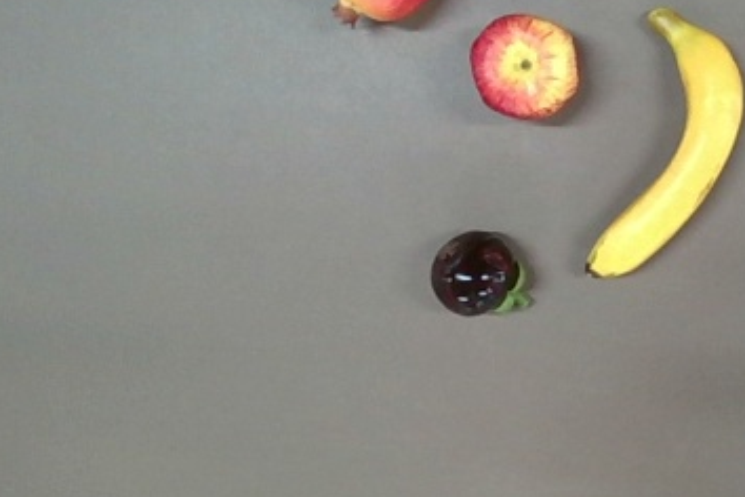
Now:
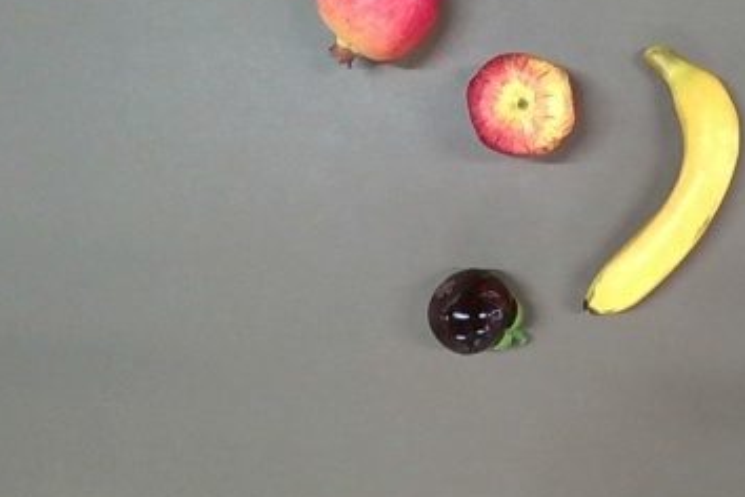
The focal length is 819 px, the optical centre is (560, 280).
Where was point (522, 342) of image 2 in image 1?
[525, 305]
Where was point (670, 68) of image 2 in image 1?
[674, 30]
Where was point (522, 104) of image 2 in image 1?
[526, 65]
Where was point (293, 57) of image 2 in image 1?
[296, 18]
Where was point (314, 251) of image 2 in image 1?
[317, 213]
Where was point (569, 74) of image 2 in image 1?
[572, 36]
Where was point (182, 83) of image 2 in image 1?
[184, 43]
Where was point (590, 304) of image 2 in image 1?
[592, 267]
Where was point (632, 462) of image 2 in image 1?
[632, 424]
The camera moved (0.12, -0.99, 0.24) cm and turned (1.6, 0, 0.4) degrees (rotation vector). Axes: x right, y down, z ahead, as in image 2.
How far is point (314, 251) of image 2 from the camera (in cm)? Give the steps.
Same point in image 1: (317, 213)
Lens distortion: small
Without the rotation = (317, 213) rotated by (-1.6, 0, -0.4) degrees = (317, 238)
Disparity in y = 238 - 251 = -13 px
Pixels from centre = 238 - 280 = -42 px
Depth = (focal length * move down - pixels from centre * move ahead) / disparity = (819 * (-0.99) - (-42) * 0.24) / (-13) = (-810.81 - (-10.08)) / (-13) = -800.73 / (-13) = 61.6 cm
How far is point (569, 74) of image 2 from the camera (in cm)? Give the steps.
Same point in image 1: (572, 36)
Lens distortion: small
Without the rotation = (572, 36) rotated by (-1.6, 0, -0.4) degrees = (570, 61)
Disparity in y = 61 - 74 = -13 px
Pixels from centre = 61 - 280 = -219 px
Depth = (focal length * move down - pixels from centre * move ahead) / disparity = (819 * (-0.99) - (-219) * 0.24) / (-13) = (-810.81 - (-52.56)) / (-13) = -758.25 / (-13) = 58.3 cm
